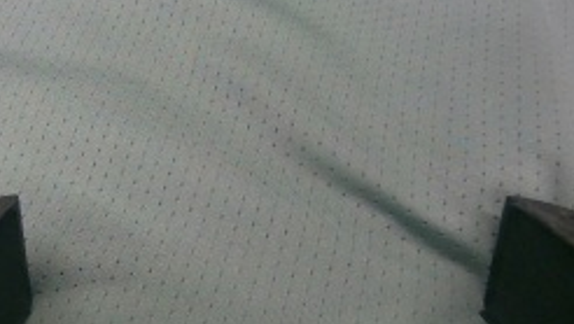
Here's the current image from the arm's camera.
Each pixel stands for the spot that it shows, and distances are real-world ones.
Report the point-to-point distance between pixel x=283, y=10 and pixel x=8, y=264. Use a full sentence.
Measured in 3D, the distance from pixel x=283, y=10 to pixel x=8, y=264 is 10.7 centimeters.
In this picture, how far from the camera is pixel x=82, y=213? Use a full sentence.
The distance from the camera to pixel x=82, y=213 is 12.3 centimeters.
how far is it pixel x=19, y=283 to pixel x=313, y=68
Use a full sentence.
The Euclidean distance from pixel x=19, y=283 to pixel x=313, y=68 measures 9.6 centimeters.
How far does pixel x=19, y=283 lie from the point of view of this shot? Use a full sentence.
Looking through the camera, pixel x=19, y=283 is about 8.4 centimeters away.
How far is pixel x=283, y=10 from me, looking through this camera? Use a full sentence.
In this image, the depth of pixel x=283, y=10 is roughly 15.3 centimeters.
